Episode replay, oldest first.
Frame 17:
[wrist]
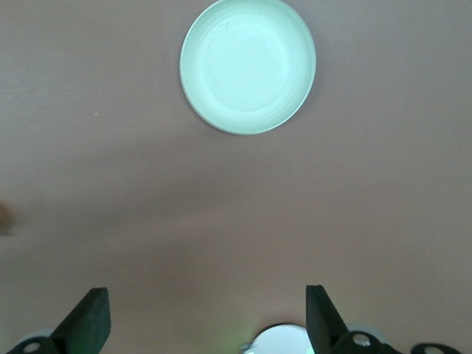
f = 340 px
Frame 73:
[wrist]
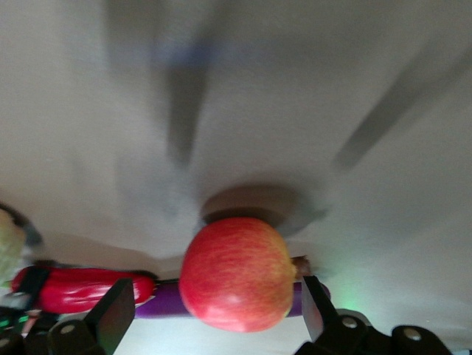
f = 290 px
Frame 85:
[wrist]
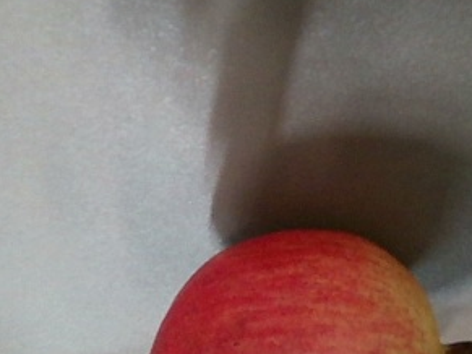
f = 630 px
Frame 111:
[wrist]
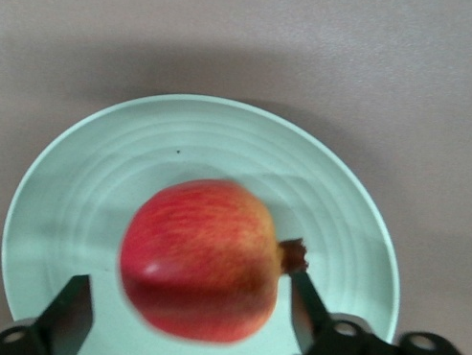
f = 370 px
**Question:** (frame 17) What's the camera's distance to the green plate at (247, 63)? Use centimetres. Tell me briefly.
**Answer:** The depth is 56.5 centimetres.

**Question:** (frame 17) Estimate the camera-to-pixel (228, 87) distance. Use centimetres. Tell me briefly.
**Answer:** Around 57.7 centimetres.

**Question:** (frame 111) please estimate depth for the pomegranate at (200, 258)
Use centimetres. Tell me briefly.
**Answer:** That's 15.2 centimetres.

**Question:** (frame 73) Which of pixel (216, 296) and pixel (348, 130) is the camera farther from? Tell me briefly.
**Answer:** Looks like pixel (216, 296).

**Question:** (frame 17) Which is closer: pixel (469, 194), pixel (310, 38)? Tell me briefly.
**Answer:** Pixel (310, 38) is closer.

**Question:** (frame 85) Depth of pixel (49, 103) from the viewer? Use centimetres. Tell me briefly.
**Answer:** I'd estimate 15.6 centimetres.

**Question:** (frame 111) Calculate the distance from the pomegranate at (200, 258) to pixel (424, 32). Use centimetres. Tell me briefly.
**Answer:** I'd say 15.7 centimetres.

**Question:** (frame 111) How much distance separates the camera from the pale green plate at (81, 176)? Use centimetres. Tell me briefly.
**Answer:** Depth: 21.2 centimetres.

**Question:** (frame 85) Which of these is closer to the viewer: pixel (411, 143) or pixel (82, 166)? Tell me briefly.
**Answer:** Pixel (411, 143) is closest.

